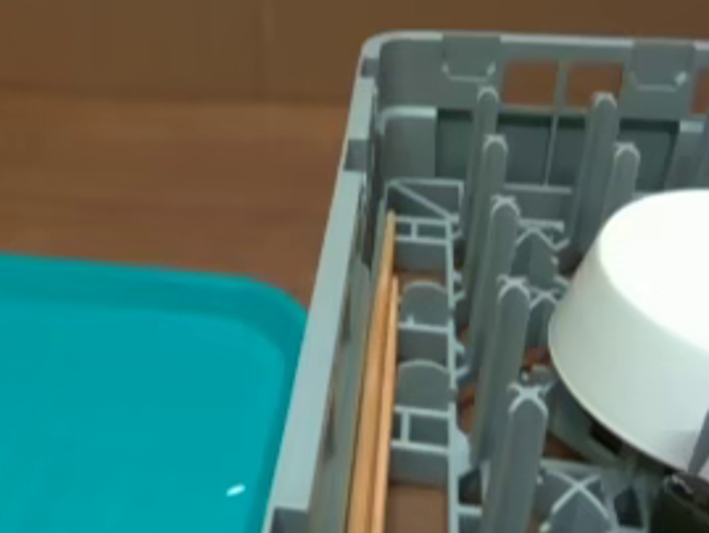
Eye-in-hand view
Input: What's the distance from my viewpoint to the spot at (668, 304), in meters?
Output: 0.279 meters
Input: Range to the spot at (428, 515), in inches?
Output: 12.5 inches
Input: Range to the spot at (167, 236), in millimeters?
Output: 463 millimeters
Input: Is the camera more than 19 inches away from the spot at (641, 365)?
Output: nope
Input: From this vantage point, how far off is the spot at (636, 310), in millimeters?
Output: 281 millimeters
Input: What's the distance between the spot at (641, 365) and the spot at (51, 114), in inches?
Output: 18.1 inches
